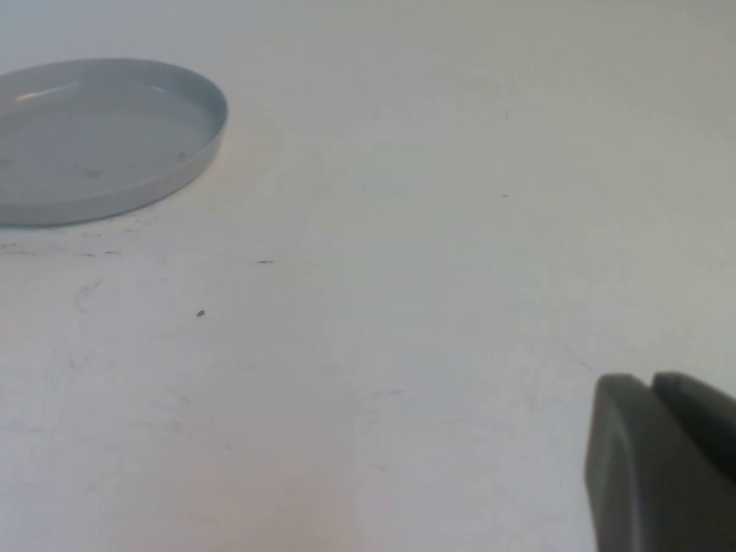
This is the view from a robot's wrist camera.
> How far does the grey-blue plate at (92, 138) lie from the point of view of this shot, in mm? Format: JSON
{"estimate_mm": 464}
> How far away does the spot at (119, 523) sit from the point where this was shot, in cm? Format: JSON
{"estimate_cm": 25.8}
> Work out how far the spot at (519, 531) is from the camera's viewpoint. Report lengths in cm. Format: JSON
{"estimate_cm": 26.2}
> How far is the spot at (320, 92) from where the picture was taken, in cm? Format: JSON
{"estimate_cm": 53.0}
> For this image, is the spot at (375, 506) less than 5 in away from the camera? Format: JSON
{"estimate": false}
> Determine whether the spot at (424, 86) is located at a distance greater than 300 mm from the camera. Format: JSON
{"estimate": true}
